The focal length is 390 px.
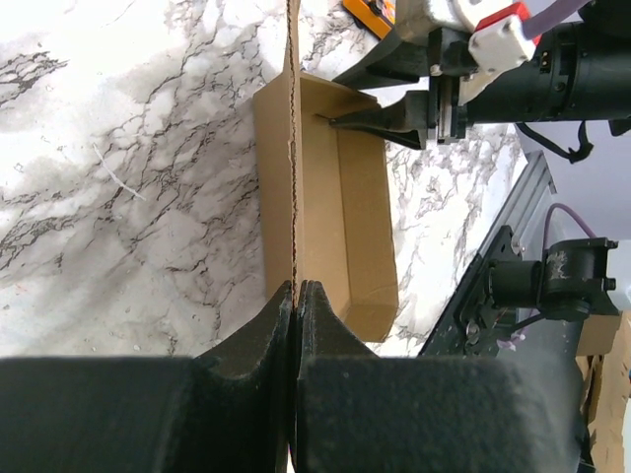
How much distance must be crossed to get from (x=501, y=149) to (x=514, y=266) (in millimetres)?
203

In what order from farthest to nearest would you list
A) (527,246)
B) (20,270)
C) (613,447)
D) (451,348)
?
(613,447), (527,246), (451,348), (20,270)

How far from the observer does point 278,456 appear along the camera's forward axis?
0.07 m

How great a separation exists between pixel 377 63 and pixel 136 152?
0.565ft

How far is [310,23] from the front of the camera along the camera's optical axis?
349mm

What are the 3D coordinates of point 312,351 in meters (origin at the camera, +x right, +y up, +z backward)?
(-0.001, -0.023, -0.080)

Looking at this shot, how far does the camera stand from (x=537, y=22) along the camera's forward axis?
6.49 inches

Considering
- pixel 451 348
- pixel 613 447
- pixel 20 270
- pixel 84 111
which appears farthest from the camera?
pixel 613 447

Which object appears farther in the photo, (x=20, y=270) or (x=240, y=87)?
(x=240, y=87)

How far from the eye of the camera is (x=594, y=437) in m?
0.73

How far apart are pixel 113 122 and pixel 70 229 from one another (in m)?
0.07

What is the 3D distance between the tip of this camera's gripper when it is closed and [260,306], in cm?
15.4

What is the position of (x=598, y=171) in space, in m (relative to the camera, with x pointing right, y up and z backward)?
(0.474, 0.118, -0.648)

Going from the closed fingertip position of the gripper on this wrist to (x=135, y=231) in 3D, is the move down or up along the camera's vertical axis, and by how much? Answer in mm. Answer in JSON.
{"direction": "up", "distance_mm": 25}

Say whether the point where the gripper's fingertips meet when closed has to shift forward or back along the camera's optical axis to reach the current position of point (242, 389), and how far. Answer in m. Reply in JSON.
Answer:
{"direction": "back", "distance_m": 0.106}

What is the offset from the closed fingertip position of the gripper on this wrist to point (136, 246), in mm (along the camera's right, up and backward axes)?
(-106, 15, -90)

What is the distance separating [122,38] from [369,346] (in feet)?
1.03

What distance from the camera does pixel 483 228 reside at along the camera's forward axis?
0.54 m

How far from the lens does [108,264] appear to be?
0.749 ft

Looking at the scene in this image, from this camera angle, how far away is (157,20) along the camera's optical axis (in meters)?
0.26

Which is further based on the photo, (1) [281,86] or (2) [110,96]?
(1) [281,86]

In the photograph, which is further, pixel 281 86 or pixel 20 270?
pixel 281 86

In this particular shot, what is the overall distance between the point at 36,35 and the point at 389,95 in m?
0.31

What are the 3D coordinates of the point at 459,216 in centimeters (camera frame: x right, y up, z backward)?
(18.2, 3.3, -49.9)

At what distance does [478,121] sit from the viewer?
0.825 feet

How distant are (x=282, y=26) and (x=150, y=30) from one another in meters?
0.12

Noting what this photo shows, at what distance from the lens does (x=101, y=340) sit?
22.3 centimetres
